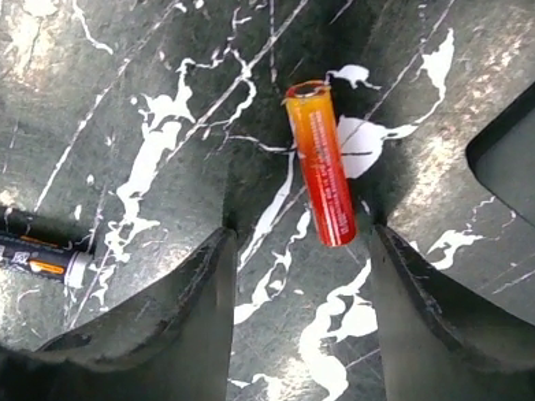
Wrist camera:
(1) how far ahead of the gripper tips is the orange-red battery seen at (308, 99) along its axis
Solution: 0.8 centimeters
(2) Is the gripper pointing at the orange-red battery tightly enough, meaning within 2 centimeters? Reply YES or NO.
Solution: NO
